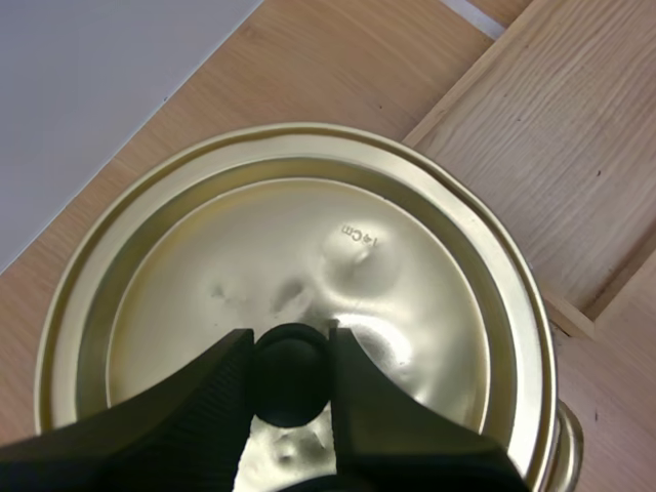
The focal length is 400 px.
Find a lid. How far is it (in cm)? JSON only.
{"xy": [320, 226], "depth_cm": 14.3}
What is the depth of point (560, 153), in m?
0.25
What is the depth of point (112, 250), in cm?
13.5
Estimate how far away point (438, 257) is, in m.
0.14
